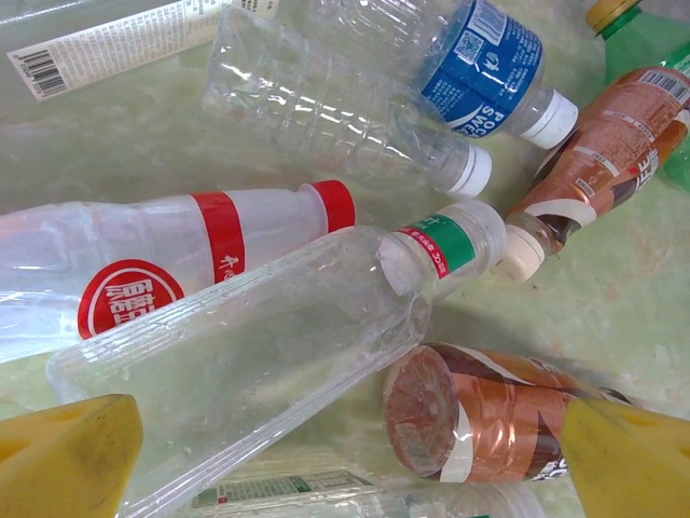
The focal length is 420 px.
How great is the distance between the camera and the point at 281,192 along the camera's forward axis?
196 mm

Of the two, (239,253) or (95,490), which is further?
(239,253)

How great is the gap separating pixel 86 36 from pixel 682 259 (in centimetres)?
39.7

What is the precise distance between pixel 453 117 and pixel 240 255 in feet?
0.472

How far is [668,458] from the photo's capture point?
64mm

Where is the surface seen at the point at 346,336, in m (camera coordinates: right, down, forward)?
(0.001, 0.028, 0.156)

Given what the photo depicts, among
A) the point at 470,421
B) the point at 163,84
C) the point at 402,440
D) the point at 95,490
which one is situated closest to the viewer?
the point at 95,490

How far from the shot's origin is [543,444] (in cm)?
17.7

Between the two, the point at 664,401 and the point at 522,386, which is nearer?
the point at 522,386

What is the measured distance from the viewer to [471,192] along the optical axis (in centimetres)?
24.0

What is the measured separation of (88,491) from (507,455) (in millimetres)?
152

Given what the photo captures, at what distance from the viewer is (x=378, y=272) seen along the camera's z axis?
172mm

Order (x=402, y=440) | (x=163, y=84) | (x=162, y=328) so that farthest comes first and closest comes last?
(x=163, y=84) → (x=402, y=440) → (x=162, y=328)

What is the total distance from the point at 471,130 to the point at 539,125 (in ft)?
0.133

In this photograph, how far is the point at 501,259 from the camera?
9.25 inches

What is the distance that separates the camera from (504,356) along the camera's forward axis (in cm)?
19.7

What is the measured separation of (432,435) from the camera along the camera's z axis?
17.6 cm

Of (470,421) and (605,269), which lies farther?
(605,269)

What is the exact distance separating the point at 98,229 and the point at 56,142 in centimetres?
8.2

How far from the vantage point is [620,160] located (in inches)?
9.31

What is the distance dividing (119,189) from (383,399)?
0.168m

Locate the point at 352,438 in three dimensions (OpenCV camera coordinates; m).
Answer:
(0.003, 0.090, 0.212)

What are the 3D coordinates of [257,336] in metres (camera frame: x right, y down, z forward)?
(-0.030, 0.026, 0.142)
